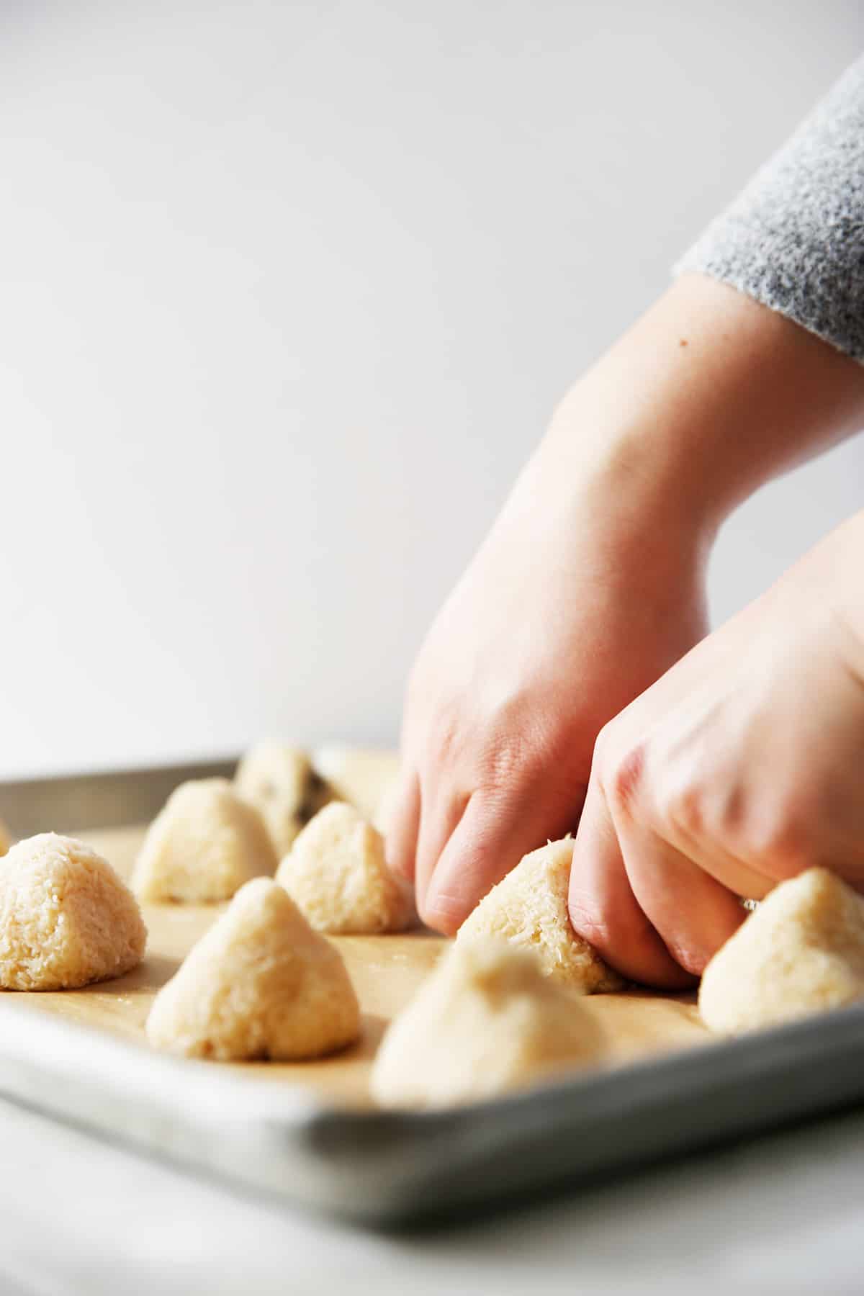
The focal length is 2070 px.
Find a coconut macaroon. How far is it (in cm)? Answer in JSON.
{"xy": [482, 1030], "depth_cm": 42.8}
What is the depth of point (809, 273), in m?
0.598
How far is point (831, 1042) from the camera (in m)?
0.419
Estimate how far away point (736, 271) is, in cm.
61.2
